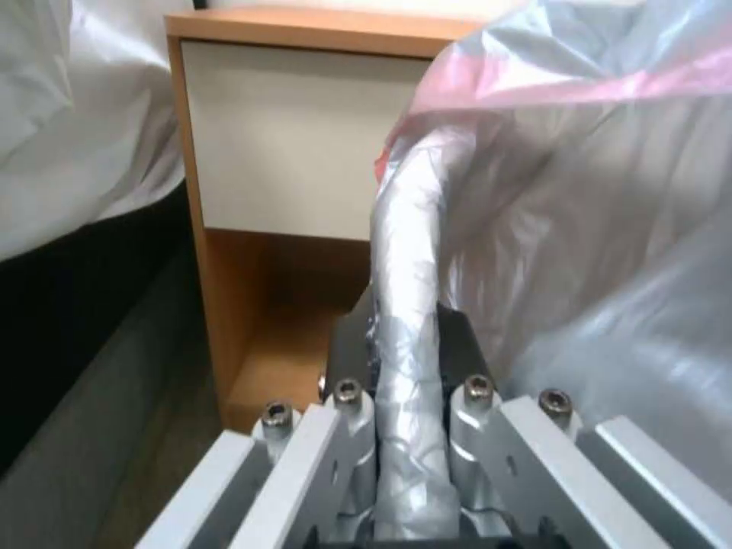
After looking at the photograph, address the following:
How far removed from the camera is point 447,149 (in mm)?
122

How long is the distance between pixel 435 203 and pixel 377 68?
27.0 cm

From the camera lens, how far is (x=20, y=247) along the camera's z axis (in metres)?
0.270

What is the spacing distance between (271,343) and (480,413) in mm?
582

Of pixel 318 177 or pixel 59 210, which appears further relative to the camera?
pixel 318 177

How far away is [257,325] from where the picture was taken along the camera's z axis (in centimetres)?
66.1

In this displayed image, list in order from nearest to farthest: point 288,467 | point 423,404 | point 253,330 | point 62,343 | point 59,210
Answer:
point 288,467 < point 423,404 < point 59,210 < point 62,343 < point 253,330

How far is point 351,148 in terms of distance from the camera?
387 millimetres

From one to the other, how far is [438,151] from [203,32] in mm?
312

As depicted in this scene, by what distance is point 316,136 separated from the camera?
383 mm

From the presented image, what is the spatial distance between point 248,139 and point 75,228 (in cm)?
16.6

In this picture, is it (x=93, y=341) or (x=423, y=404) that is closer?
(x=423, y=404)

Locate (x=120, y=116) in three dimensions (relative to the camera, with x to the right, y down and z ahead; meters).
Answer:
(-0.246, -0.125, 0.372)

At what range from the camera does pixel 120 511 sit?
1.603 feet

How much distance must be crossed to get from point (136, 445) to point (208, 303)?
0.729ft

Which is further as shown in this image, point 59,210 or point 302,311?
point 302,311

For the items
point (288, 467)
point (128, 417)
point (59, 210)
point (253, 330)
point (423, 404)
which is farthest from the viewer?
point (253, 330)

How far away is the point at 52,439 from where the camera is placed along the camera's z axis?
375 millimetres

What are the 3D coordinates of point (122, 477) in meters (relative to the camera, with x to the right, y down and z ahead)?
(-0.336, 0.205, 0.514)

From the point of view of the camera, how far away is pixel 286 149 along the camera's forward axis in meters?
0.390

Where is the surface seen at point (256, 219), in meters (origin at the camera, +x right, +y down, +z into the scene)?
(-0.122, -0.053, 0.422)

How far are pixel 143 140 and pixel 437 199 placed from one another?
16.29 inches

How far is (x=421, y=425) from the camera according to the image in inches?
3.68
